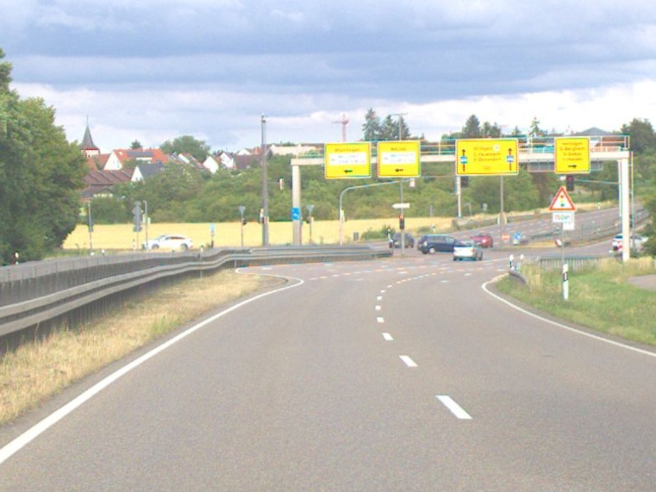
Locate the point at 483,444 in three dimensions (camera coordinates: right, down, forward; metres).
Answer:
(1.19, 1.50, 22.59)

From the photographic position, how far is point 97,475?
19.1 metres

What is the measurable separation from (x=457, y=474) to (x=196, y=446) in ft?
10.3

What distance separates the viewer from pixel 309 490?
59.4 ft

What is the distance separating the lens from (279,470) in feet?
64.6

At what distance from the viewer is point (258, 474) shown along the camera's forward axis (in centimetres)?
1922

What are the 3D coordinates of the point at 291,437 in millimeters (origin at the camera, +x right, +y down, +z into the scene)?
(-281, 1489, 23079)

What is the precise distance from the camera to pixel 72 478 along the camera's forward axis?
18975 mm

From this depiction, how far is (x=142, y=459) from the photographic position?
20.7 meters

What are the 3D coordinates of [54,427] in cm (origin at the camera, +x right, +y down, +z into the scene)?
(-220, 146, 2374)

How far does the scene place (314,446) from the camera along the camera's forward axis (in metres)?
22.0

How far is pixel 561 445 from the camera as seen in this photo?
73.8 feet

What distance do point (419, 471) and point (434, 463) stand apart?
1.40 ft

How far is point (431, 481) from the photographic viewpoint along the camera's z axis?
1892 cm
